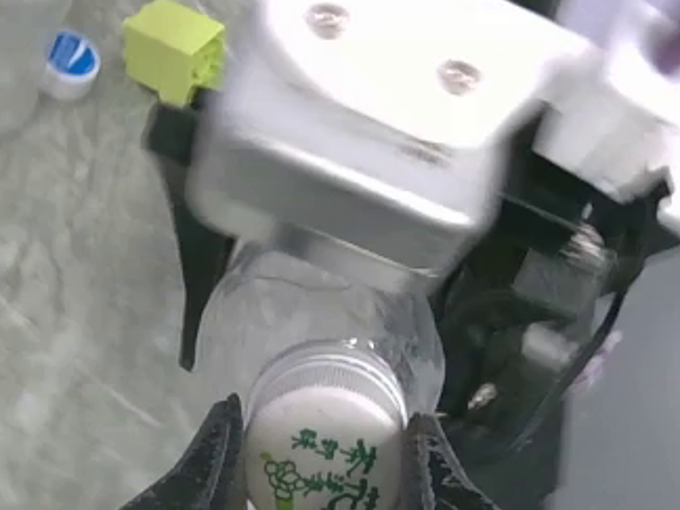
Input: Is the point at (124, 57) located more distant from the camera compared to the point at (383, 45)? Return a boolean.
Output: true
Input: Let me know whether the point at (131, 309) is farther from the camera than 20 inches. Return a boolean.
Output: false
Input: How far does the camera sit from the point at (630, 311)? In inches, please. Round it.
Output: 23 inches
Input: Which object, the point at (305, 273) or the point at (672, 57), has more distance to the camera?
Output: the point at (305, 273)
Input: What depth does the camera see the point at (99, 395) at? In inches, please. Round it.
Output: 14 inches
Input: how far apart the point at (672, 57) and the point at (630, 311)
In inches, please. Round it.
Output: 20 inches
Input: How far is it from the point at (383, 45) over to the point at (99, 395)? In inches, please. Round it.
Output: 11 inches
